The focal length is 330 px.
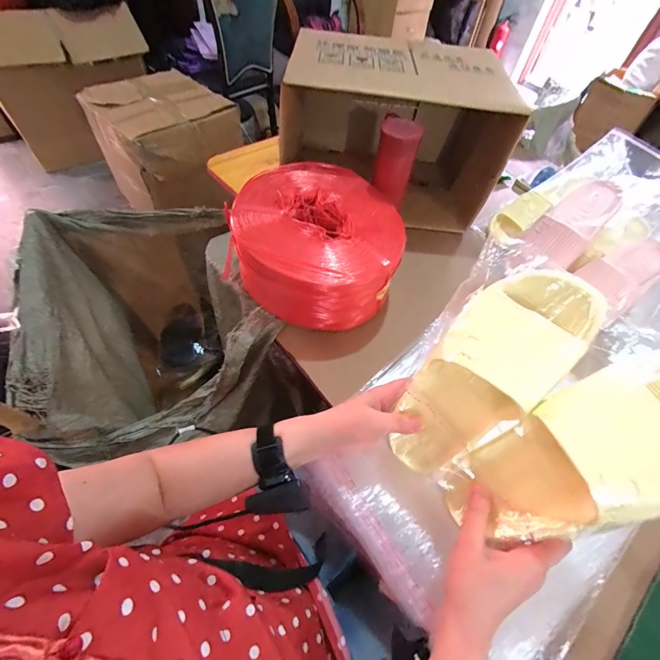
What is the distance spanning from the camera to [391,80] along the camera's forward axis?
0.553m

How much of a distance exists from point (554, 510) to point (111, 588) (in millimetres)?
340

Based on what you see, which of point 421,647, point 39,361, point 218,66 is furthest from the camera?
point 218,66

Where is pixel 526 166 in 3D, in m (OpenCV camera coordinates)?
(0.568, -0.473, 0.964)

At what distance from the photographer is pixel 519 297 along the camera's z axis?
0.306 m

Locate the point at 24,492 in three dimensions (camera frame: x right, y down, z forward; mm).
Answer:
(-208, 110, 227)

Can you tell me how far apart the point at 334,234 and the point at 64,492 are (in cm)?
43.1

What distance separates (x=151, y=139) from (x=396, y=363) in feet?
4.025

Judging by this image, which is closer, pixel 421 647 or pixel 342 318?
pixel 421 647

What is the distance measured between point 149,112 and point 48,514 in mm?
1383

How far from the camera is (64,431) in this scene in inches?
20.69

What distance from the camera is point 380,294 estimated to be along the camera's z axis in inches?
20.57

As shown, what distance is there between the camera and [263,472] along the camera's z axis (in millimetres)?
382

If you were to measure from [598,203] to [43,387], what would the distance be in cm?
99.1

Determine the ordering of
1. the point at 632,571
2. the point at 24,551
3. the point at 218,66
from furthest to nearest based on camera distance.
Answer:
the point at 218,66 → the point at 632,571 → the point at 24,551

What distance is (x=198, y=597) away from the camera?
0.859ft

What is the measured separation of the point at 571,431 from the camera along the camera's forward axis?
267 mm

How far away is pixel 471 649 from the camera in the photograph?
0.287 m

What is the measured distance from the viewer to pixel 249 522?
0.457 m

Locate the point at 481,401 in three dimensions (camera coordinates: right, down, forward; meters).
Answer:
(0.154, 0.073, 0.339)

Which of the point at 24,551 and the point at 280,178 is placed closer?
the point at 24,551

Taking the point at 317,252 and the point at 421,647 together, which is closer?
the point at 421,647

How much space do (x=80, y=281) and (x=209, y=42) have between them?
1.282 m
